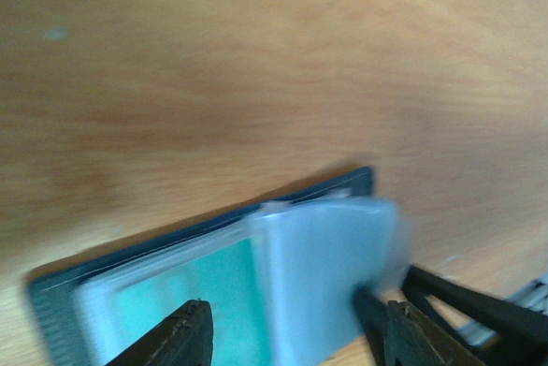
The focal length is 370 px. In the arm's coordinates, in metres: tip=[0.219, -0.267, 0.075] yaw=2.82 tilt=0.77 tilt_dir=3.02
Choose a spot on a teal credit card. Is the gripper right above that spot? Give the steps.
Teal credit card: pixel (228, 312)
Where the gripper would land: (198, 251)
Gap right in the image: about 0.010 m
Gap up in the image: about -0.029 m
Image right, in the arm's axes = (cos(yaw), sin(yaw)) = (cos(2.82), sin(2.82)) = (-0.949, 0.316)
Image up, in the arm's axes = (-sin(yaw), cos(yaw)) = (-0.316, -0.949)
Move = gap right * image right + gap up * image up = 0.010 * (-0.949, 0.316) + (-0.029) * (-0.316, -0.949) = (0.000, 0.031) m
Target = tip + move = (0.219, -0.267) + (0.000, 0.031) = (0.219, -0.236) m
Distance to move = sqrt(0.000^2 + 0.031^2) = 0.031 m
Lined up (within 0.02 m)? 0.031 >= 0.02, so no
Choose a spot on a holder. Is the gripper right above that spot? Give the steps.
Holder: pixel (56, 293)
Where the gripper would land: (198, 251)
Gap right in the image: about -0.044 m
Gap up in the image: about -0.003 m
Image right, in the arm's axes = (cos(yaw), sin(yaw)) = (cos(2.82), sin(2.82)) = (-0.949, 0.316)
Image up, in the arm's axes = (-sin(yaw), cos(yaw)) = (-0.316, -0.949)
Move = gap right * image right + gap up * image up = -0.044 * (-0.949, 0.316) + (-0.003) * (-0.316, -0.949) = (0.043, -0.011) m
Target = tip + move = (0.219, -0.267) + (0.043, -0.011) = (0.262, -0.278) m
Distance to move = sqrt(0.043^2 + (-0.011)^2) = 0.044 m
Lined up (within 0.02 m)? 0.044 >= 0.02, so no
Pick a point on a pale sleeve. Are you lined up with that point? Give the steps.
Pale sleeve: pixel (323, 270)
Where the gripper would land: (198, 251)
Gap right in the image: about 0.058 m
Gap up in the image: about -0.027 m
Image right, in the arm's axes = (cos(yaw), sin(yaw)) = (cos(2.82), sin(2.82)) = (-0.949, 0.316)
Image up, in the arm's axes = (-sin(yaw), cos(yaw)) = (-0.316, -0.949)
Move = gap right * image right + gap up * image up = 0.058 * (-0.949, 0.316) + (-0.027) * (-0.316, -0.949) = (-0.047, 0.044) m
Target = tip + move = (0.219, -0.267) + (-0.047, 0.044) = (0.172, -0.223) m
Distance to move = sqrt((-0.047)^2 + 0.044^2) = 0.064 m
Lined up (within 0.02 m)? 0.064 >= 0.02, so no
